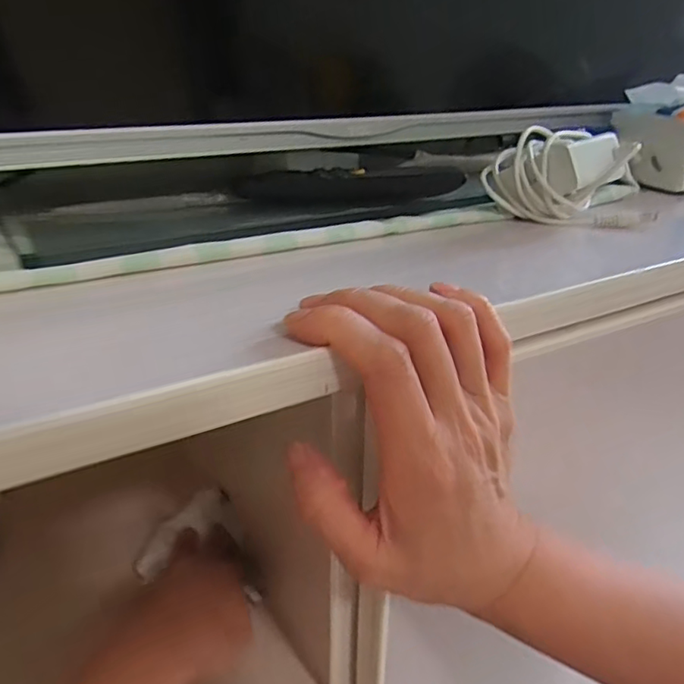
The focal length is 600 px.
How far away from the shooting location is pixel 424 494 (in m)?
0.214

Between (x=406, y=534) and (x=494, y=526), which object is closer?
(x=406, y=534)

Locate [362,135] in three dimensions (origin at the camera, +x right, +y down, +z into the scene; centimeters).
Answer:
(1.4, -14.1, 40.9)

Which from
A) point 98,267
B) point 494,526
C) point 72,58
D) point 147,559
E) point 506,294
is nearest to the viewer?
point 494,526

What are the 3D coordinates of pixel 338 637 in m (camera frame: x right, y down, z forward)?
(-0.002, 0.158, 0.322)

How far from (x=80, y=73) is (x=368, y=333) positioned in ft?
3.011

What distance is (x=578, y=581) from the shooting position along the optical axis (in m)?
0.239

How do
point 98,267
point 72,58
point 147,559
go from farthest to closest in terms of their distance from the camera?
point 72,58
point 147,559
point 98,267

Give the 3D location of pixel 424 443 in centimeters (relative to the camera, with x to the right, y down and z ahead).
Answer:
(2.9, 3.6, 21.1)

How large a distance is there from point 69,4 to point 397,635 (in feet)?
3.136

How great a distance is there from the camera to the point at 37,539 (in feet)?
1.433

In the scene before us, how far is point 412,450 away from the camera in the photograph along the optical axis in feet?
0.691

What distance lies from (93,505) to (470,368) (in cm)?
35.5

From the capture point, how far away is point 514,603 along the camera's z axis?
242 millimetres

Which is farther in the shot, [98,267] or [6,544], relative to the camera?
[6,544]

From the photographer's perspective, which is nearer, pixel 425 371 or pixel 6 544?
pixel 425 371

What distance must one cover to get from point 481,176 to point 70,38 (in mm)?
779

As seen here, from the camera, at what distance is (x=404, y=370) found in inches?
8.10

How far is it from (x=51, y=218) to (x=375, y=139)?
21.3 cm

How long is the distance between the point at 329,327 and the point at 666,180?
0.395 metres

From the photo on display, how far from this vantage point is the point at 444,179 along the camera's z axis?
38.1 centimetres

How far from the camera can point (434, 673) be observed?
1.095 ft

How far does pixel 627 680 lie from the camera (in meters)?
0.229
